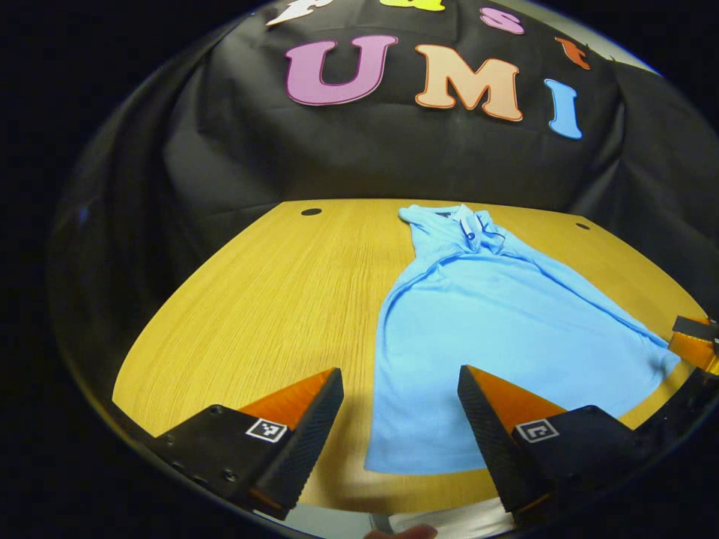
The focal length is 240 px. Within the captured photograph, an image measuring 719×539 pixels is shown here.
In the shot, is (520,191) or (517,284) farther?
(520,191)

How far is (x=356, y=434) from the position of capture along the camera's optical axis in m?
0.137

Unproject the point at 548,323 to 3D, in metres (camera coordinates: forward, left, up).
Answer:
(0.205, -0.214, -0.071)

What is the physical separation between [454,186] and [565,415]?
2.254 feet

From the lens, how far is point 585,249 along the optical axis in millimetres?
356

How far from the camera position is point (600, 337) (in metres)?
0.165

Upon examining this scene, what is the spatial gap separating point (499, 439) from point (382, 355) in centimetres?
14.4

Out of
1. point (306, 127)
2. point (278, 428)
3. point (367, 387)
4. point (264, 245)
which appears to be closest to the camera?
point (278, 428)

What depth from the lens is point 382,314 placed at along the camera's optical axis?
0.806 ft

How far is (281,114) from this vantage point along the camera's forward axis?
1.698ft

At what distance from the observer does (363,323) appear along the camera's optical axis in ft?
0.796

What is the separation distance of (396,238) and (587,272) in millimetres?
369

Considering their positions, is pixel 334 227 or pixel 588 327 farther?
pixel 334 227

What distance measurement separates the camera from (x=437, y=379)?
0.174 meters

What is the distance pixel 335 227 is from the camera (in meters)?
0.477

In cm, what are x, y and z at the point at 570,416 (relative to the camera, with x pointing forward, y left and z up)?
(4.9, -8.1, -6.9)

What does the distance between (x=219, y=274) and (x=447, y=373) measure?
1.170 ft

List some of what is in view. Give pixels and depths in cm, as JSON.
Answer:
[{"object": "wooden table", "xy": [261, 299], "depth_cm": 28.4}, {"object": "light blue polo shirt", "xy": [493, 329], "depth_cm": 21.4}]
